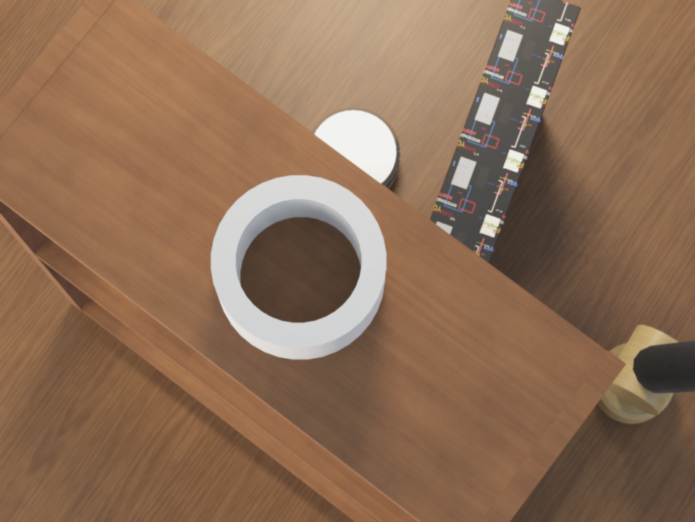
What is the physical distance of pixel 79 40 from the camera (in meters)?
1.16

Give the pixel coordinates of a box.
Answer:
(503,122)

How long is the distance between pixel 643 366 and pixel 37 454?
54.2 cm

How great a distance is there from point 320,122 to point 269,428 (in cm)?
37.8

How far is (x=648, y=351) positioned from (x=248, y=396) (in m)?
0.34

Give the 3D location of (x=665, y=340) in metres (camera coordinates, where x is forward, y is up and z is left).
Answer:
(1.496, -0.066, -0.265)

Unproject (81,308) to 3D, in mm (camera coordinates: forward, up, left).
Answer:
(1610, -42, 238)

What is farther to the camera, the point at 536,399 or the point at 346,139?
the point at 346,139

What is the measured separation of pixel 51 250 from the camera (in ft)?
4.52

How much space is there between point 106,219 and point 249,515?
1.726 ft

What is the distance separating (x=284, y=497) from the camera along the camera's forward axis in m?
1.59

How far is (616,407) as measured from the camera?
1.57 meters

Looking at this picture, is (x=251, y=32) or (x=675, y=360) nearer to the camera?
(x=675, y=360)

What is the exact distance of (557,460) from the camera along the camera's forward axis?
5.248 feet

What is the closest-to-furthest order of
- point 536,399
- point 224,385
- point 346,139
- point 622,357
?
point 536,399, point 224,385, point 622,357, point 346,139

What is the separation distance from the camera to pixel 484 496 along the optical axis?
43.20 inches

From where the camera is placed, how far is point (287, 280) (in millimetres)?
1125

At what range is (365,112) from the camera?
5.343 feet
